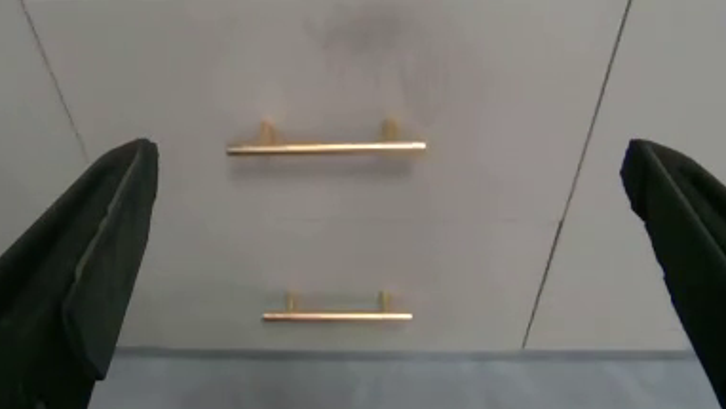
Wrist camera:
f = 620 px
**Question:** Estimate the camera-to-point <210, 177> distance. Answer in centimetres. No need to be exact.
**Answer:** 52 centimetres

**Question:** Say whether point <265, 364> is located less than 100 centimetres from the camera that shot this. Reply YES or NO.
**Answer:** YES

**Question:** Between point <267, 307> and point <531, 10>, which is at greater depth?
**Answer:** Point <267, 307>

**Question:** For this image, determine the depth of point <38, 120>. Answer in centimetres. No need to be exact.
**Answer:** 47 centimetres

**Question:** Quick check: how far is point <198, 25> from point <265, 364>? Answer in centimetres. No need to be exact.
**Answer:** 52 centimetres

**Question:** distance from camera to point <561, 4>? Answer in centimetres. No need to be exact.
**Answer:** 40 centimetres

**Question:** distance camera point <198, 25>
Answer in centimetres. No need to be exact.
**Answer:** 41 centimetres

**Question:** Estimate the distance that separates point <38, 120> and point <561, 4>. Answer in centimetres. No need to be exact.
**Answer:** 40 centimetres

